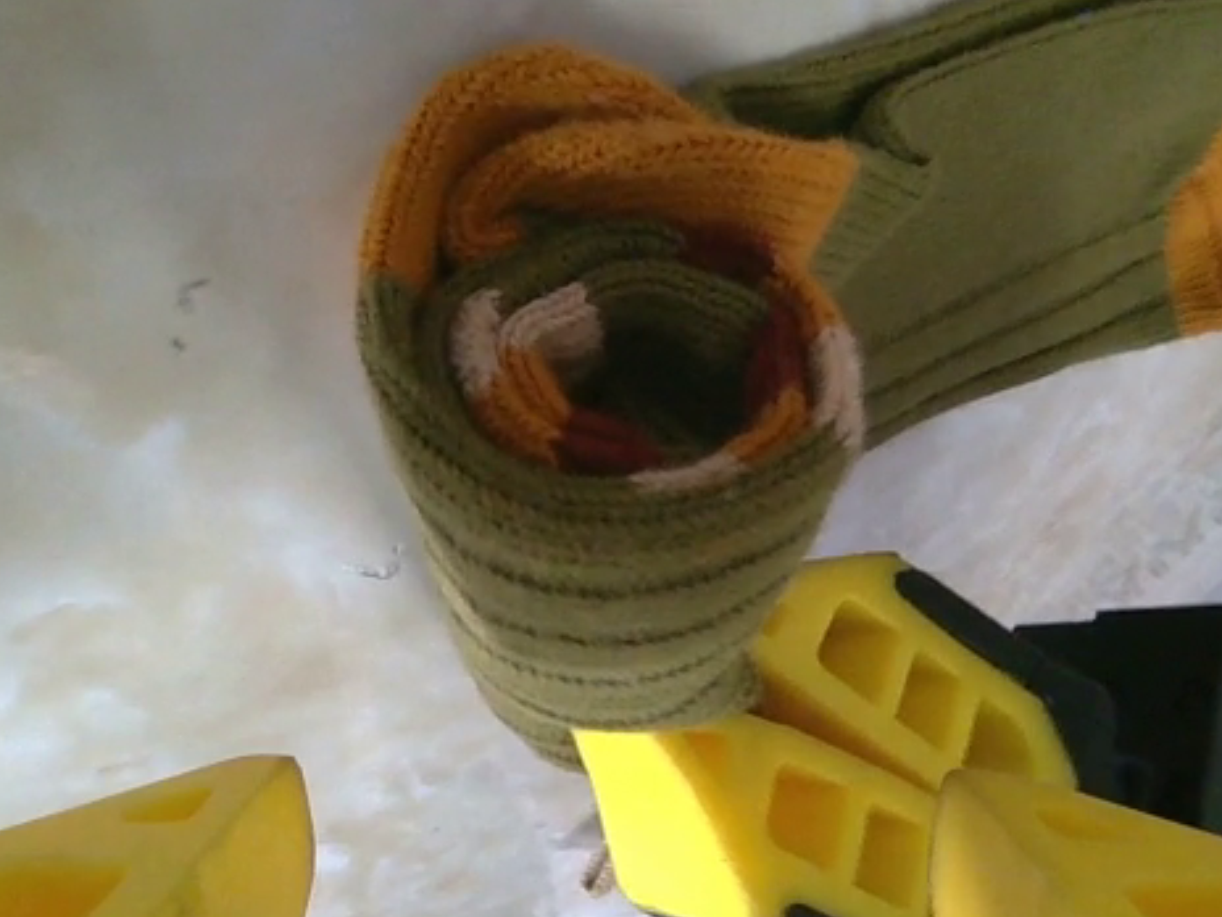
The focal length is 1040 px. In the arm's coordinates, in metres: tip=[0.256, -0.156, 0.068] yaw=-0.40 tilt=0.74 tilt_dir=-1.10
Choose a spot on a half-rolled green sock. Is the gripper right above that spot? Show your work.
Half-rolled green sock: at (633, 509)
Spot straight below the gripper: (360, 426)
Gap right in the picture ≈ 0.014 m
Gap up in the picture ≈ 0.015 m (measured parallel to the ground, though from here the point appears below the landing spot)
Picture right, in the arm's axes = (cos(yaw), sin(yaw)) = (cos(-0.40), sin(-0.40)) = (0.921, -0.389)
Picture up, in the arm's axes = (-sin(yaw), cos(yaw)) = (0.389, 0.921)
Move = gap right · picture right + gap up · picture up = 0.014 · (0.921, -0.389) + 0.015 · (0.389, 0.921) = (0.019, 0.008) m
Target = tip + move = (0.256, -0.156) + (0.019, 0.008) = (0.275, -0.148) m
Distance to move = √(0.019² + 0.008²) = 0.021 m
Lined up (within 0.02 m)? 0.021 ≥ 0.02, so no
